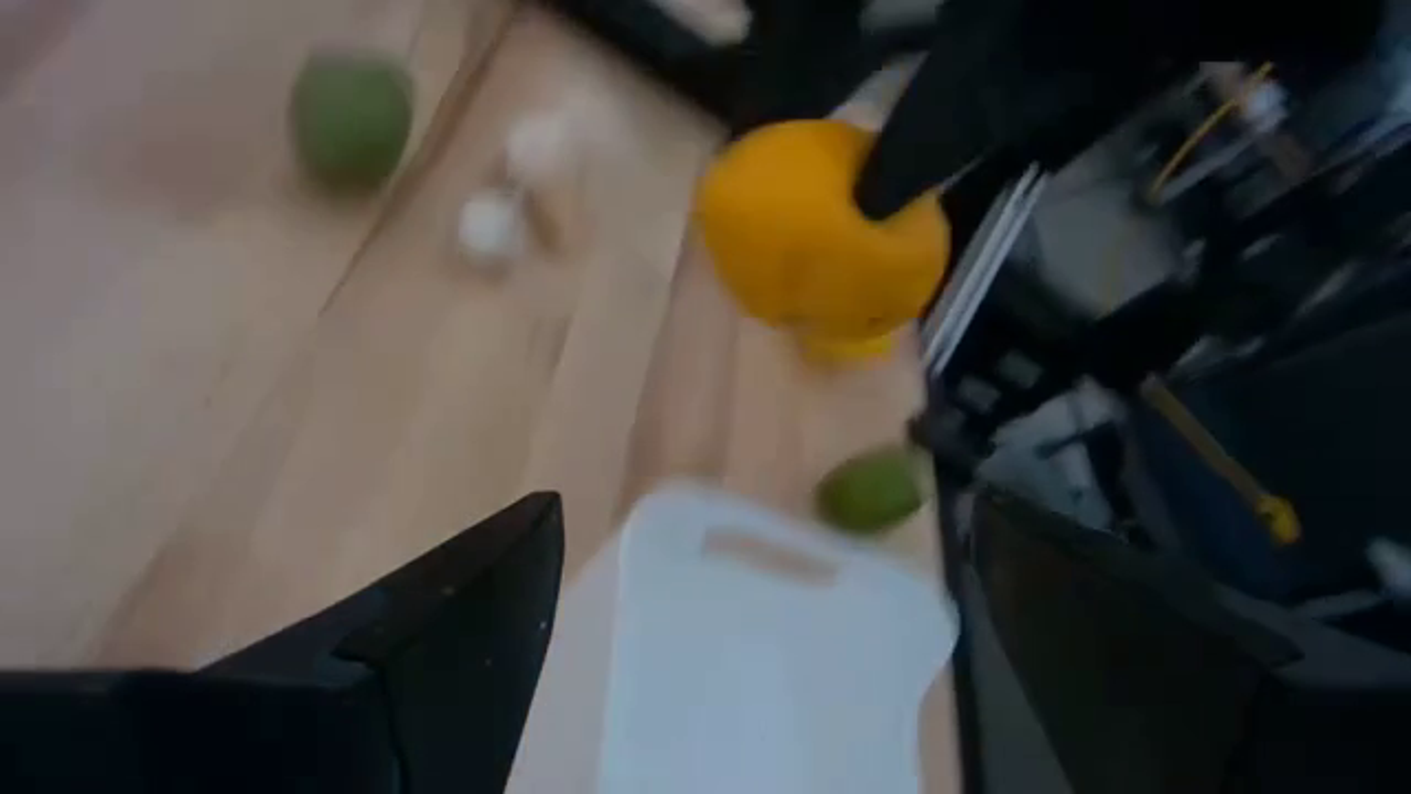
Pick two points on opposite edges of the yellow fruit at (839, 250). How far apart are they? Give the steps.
True size ≈ 6.3 cm
Endpoints: (726, 148), (914, 318)
Size in pixels = √((914 − 726)² + (318 − 148)²) = 253 px
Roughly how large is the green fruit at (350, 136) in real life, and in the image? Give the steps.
True size ≈ 5.2 cm
Endpoints: (350, 54), (350, 188)
Size in pixels = 188 − 54 = 134 px
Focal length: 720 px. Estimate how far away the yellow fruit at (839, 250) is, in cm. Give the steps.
Depth = focal length × true size / size in pixels = 720 × 6.3 / 253 = 17.9 cm
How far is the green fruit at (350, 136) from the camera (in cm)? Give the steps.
Depth = focal length × true size / size in pixels = 720 × 5.2 / 134 = 27.9 cm
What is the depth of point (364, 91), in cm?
27.8
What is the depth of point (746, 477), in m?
0.35
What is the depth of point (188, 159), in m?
0.27
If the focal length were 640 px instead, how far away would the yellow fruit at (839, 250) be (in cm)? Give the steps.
Depth = focal length × true size / size in pixels = 640 × 6.3 / 253 = 15.9 cm
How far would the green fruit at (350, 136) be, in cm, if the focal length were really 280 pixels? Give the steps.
Depth = focal length × true size / size in pixels = 280 × 5.2 / 134 = 10.9 cm
